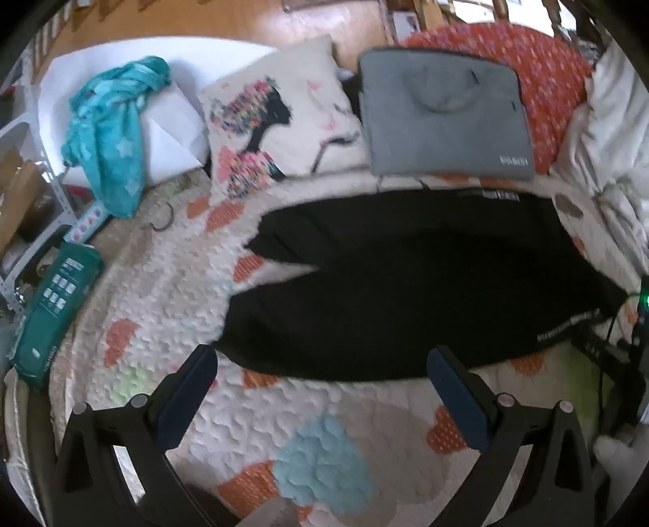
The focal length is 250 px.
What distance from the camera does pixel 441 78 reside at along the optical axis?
0.341 meters

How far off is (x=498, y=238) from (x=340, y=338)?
24.5 centimetres

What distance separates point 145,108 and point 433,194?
2.377 feet

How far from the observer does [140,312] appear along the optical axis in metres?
0.327

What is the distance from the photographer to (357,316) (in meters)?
0.253

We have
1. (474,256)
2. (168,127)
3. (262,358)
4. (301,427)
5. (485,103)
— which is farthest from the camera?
(168,127)

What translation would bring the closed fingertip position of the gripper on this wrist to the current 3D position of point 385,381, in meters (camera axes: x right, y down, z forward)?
(0.057, 0.064, 0.076)

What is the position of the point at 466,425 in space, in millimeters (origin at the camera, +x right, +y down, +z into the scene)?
(50, 52, 64)

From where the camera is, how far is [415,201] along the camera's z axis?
36.3 cm

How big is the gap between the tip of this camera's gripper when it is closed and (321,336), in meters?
0.119

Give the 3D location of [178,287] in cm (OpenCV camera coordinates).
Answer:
(-23.5, 2.4, 35.7)

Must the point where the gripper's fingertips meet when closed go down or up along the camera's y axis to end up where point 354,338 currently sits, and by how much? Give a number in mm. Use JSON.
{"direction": "down", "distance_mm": 29}

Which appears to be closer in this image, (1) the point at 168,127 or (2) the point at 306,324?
(2) the point at 306,324

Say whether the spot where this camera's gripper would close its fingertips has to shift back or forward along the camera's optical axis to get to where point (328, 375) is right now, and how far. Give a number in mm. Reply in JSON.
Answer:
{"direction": "forward", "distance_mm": 88}

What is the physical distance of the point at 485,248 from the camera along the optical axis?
26.5 centimetres

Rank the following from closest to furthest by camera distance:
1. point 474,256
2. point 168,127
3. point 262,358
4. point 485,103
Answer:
point 262,358
point 474,256
point 485,103
point 168,127

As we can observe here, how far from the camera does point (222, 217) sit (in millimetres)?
474

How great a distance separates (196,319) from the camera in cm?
30.7

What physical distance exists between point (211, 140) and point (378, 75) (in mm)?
402

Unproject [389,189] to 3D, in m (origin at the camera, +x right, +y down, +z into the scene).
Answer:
(0.118, -0.148, 0.415)

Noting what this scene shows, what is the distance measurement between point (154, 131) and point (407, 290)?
27.72 inches

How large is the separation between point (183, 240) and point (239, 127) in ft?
0.879

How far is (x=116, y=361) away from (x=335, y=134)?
0.557 meters

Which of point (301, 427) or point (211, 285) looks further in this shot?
point (211, 285)

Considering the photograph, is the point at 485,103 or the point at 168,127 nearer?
the point at 485,103

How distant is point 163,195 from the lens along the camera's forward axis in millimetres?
572

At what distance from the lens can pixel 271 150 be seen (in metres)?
0.454
